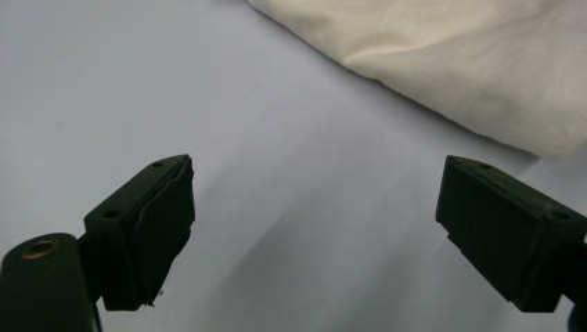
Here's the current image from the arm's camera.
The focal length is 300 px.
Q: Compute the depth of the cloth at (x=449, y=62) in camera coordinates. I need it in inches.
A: 4.8
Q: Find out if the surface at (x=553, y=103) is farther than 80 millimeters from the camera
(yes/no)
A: Yes
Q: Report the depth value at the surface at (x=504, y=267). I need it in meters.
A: 0.069
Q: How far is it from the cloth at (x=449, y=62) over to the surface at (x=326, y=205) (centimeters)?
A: 7.8
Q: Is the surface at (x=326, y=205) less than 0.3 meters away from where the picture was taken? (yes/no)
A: Yes
